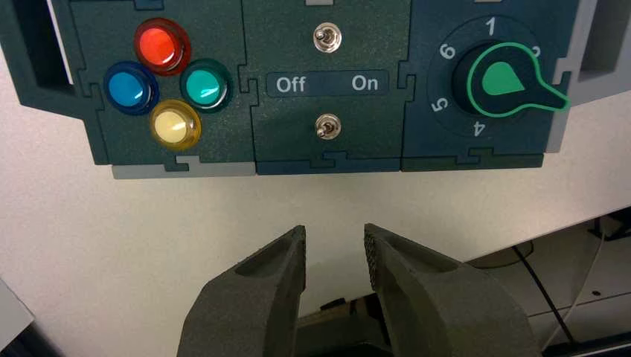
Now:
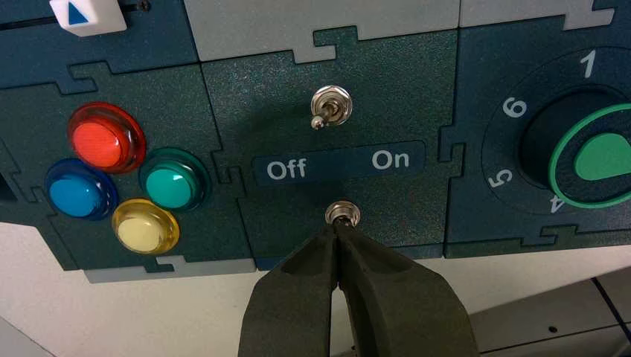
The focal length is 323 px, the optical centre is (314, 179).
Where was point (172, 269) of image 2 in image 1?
[187, 168]
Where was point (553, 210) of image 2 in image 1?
[476, 133]
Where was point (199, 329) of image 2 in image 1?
[180, 280]
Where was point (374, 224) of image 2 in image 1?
[351, 136]
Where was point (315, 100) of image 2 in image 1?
[316, 32]
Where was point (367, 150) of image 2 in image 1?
[349, 74]
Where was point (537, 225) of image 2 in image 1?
[466, 146]
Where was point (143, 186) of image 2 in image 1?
[182, 87]
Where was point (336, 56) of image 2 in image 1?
[333, 3]
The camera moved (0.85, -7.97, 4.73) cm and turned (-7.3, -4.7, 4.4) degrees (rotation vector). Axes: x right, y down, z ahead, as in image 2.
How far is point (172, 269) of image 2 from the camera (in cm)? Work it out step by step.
In image 1: (187, 168)
Lens distortion: small
Without the rotation = (187, 168) rotated by (7.3, 4.7, -4.4) degrees = (214, 136)
Disparity in y = 136 - 269 = -133 px
Pixels from centre = 136 - 179 = -43 px
Depth = (focal length * move down - pixels from centre * move ahead) / disparity = (323 * (-7.97) - (-43) * 4.73) / (-133) = (-2574.31 - (-203.39)) / (-133) = -2370.92 / (-133) = 17.8 cm
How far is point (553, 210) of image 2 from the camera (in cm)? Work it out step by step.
In image 1: (476, 133)
Lens distortion: small
Without the rotation = (476, 133) rotated by (7.3, 4.7, -4.4) degrees = (510, 72)
Disparity in y = 72 - 210 = -138 px
Pixels from centre = 72 - 179 = -107 px
Depth = (focal length * move down - pixels from centre * move ahead) / disparity = (323 * (-7.97) - (-107) * 4.73) / (-138) = (-2574.31 - (-506.11)) / (-138) = -2068.2 / (-138) = 15.0 cm
